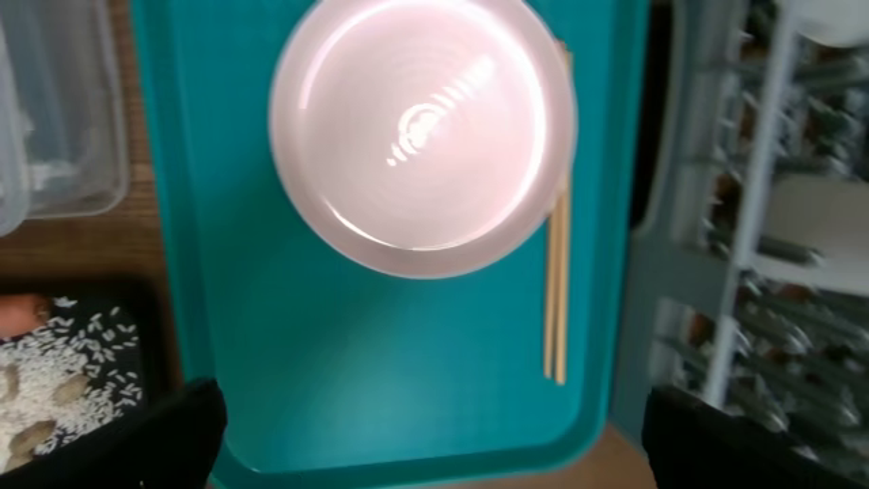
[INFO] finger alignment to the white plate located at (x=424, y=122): 7 millimeters left, then 19 millimeters up.
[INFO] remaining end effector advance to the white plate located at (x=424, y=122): 218 millimeters.
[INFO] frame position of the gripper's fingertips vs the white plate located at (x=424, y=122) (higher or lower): Lower.
